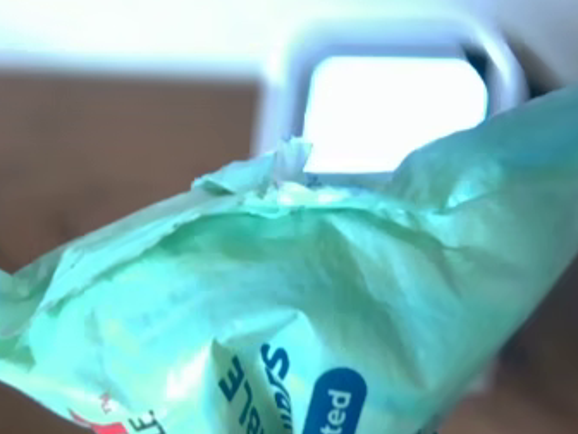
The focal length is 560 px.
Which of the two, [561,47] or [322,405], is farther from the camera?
[561,47]

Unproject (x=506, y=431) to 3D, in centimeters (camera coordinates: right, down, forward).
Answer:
(8.6, 8.5, 21.5)

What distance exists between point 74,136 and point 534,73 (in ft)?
0.843

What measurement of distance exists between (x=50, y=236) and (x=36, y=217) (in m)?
0.018

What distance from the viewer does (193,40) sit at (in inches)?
12.67

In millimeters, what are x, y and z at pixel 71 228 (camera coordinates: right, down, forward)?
(-120, 6, 310)

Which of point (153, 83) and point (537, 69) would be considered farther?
point (153, 83)

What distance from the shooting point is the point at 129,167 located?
12.48 inches

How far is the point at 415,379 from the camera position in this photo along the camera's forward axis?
0.220ft

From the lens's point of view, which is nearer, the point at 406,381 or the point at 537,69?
the point at 406,381

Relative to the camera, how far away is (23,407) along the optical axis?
272 millimetres

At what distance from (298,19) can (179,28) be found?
0.241ft

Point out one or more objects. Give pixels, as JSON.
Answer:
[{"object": "crumpled pale green packet", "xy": [272, 329]}, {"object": "white scanner", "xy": [391, 105]}]

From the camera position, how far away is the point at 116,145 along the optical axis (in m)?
0.326

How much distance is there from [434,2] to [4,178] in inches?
10.31

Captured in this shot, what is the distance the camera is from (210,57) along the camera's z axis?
1.082ft

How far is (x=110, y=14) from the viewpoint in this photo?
323 millimetres

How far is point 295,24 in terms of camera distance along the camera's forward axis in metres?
0.288
